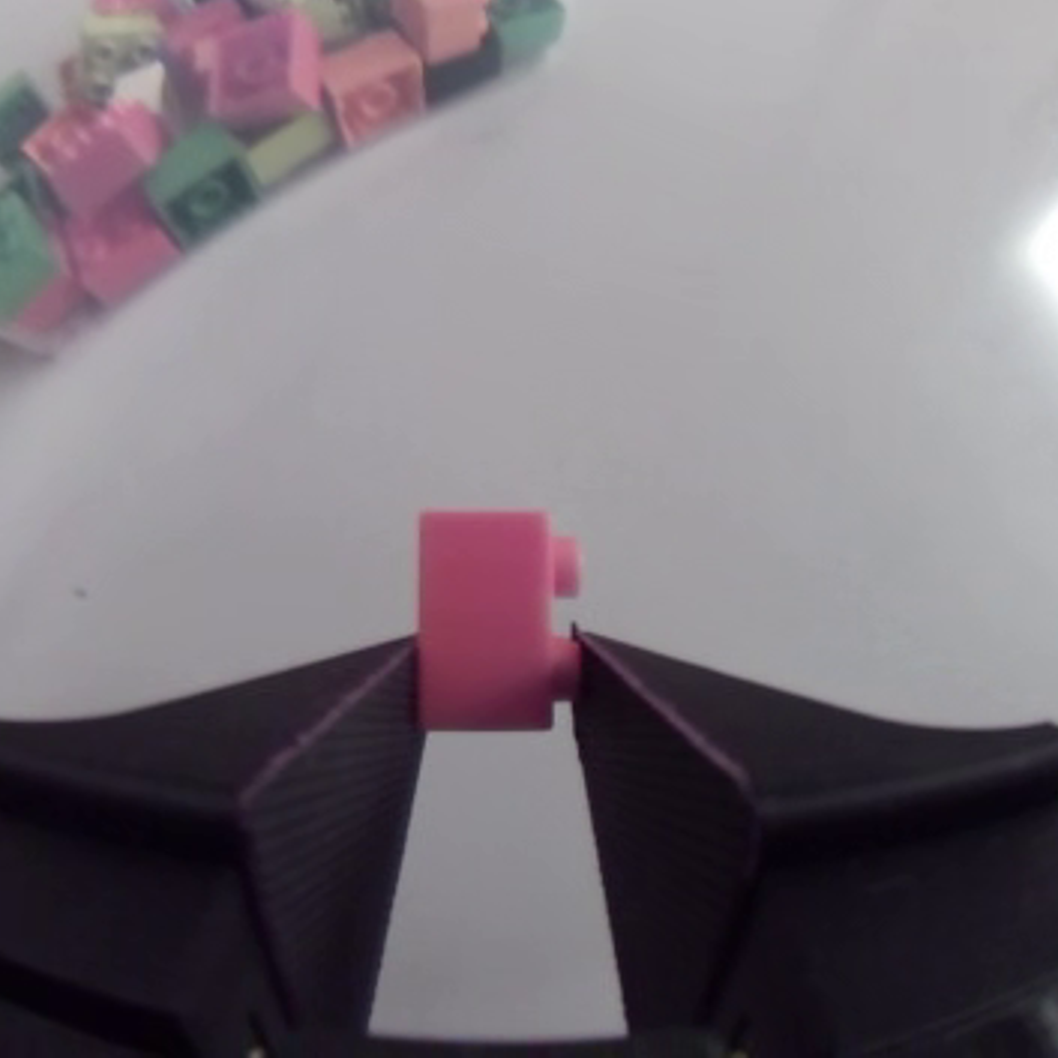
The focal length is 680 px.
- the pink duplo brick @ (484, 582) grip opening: 1.9 centimetres
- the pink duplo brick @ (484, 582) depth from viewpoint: 9.4 centimetres
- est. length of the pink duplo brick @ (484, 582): 3.2 centimetres
